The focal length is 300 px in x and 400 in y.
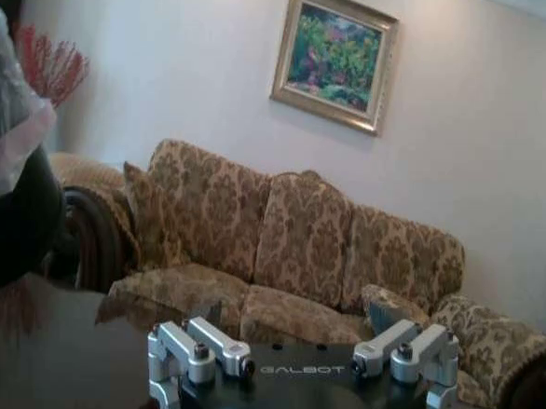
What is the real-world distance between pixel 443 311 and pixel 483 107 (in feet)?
4.016

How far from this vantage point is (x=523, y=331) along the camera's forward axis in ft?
4.198

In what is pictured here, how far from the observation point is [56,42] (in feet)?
6.986

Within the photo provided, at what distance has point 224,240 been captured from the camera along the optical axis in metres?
1.787

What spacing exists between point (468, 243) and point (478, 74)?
3.037 feet

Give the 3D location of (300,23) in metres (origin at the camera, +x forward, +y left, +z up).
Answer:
(2.152, -0.194, 0.961)

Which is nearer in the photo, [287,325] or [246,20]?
[287,325]

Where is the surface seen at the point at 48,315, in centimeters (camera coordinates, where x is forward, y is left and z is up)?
(63.2, 47.0, -17.4)

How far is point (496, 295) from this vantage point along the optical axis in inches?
84.41

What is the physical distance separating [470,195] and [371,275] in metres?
0.997

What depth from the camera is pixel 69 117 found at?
2.116 metres

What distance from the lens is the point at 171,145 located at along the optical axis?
6.127ft

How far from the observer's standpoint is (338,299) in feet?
5.840

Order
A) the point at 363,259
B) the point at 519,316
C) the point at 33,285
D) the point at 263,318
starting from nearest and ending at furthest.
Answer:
the point at 33,285 → the point at 263,318 → the point at 363,259 → the point at 519,316

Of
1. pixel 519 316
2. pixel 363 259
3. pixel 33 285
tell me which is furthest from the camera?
pixel 519 316

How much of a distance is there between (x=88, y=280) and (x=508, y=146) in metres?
2.701

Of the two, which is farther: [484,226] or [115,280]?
[484,226]

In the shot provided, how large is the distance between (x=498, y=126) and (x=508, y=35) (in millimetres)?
500

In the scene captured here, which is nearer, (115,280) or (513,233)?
(115,280)

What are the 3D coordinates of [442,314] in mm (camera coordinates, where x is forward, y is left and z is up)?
(1709, -970, -473)

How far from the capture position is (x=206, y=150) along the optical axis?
2.120 metres

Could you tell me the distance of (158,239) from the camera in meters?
1.407

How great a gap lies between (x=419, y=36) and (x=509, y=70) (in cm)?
68.5
